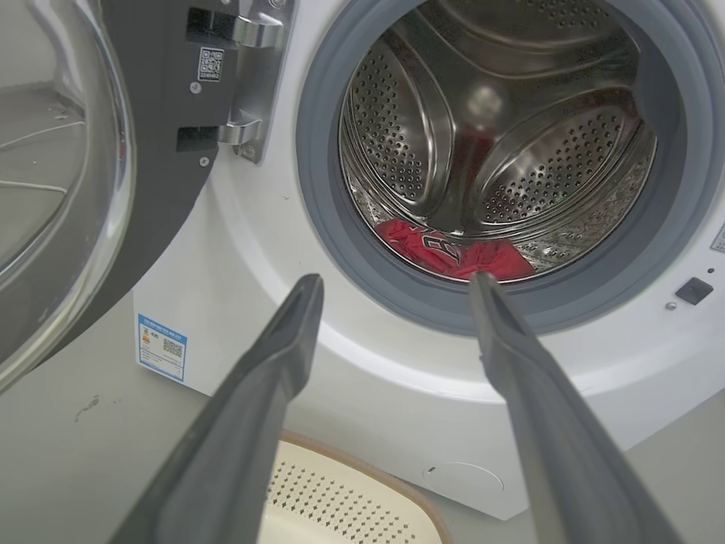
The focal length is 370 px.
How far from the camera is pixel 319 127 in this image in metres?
0.319

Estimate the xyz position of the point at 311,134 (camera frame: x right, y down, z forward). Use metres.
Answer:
(-0.043, -0.118, 0.324)

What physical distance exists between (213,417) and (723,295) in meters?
0.409

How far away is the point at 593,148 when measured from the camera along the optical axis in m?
0.615

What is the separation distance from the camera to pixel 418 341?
1.390ft

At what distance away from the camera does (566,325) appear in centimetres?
35.5

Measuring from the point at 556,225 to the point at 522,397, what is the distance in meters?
0.699

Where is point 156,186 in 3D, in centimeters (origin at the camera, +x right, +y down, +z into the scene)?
(-14.5, -6.1, 27.9)

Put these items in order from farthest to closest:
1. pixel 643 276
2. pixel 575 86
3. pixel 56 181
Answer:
1. pixel 575 86
2. pixel 643 276
3. pixel 56 181

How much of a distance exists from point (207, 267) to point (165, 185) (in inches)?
5.80

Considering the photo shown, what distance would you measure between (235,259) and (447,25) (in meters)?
0.478

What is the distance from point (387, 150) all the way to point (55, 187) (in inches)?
22.03

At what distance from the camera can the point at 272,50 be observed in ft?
0.950

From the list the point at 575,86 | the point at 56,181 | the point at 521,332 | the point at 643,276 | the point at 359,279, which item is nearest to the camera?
the point at 521,332

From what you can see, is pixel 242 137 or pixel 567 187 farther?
pixel 567 187

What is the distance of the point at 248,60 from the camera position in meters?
0.295

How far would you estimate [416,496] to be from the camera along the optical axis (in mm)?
427

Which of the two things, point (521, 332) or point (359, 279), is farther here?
point (359, 279)

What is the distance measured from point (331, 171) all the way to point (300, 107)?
0.064m

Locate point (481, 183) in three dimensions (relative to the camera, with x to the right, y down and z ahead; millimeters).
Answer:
(227, -171, 695)

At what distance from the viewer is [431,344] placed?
0.422 metres

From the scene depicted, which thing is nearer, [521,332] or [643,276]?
[521,332]

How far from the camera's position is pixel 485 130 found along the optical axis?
0.636 m
